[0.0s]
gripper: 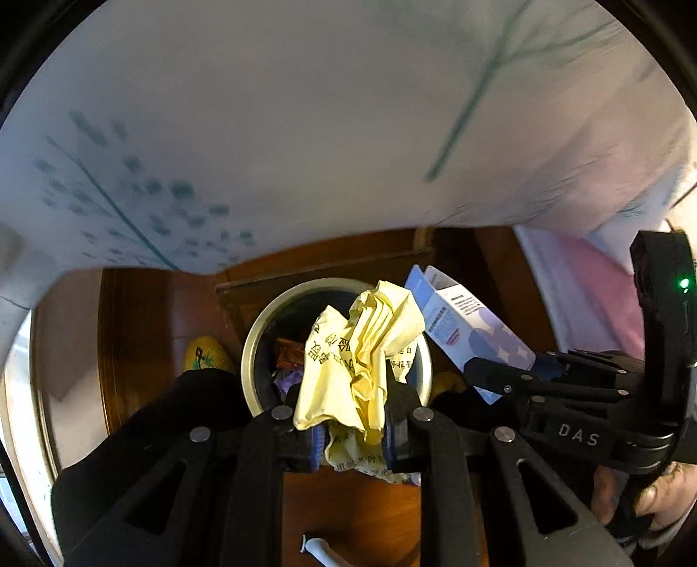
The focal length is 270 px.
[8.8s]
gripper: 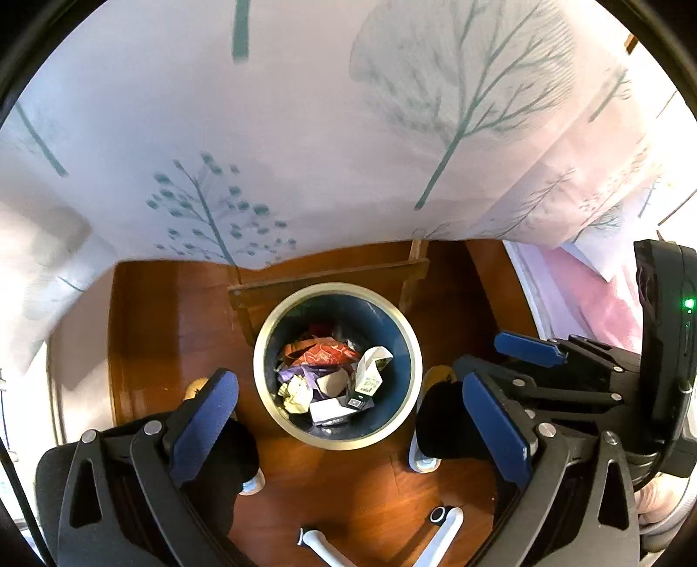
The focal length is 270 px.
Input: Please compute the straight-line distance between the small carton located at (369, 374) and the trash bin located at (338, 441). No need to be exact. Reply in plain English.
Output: ~0.12m
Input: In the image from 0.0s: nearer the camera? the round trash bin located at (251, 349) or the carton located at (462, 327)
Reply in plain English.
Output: The nearer one is the carton.
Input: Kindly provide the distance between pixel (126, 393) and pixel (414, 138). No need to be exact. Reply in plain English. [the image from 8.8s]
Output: Straight line: 0.68m.
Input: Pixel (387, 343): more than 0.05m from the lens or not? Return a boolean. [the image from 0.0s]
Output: true
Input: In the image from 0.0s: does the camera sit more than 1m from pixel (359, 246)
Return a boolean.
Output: false
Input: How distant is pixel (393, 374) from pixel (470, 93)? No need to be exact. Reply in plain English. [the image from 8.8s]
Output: ~0.40m
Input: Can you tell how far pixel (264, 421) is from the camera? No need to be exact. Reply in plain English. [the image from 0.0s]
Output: Close to 0.07m.
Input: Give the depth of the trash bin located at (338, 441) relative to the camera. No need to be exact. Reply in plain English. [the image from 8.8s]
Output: Maybe 0.31m.
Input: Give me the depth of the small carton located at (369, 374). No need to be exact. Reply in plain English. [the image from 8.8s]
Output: 0.40m.
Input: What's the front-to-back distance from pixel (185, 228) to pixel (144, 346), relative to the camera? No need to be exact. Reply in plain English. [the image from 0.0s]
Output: Around 0.39m deeper.
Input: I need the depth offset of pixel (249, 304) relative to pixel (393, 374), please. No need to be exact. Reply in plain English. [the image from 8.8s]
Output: About 0.07m further away.
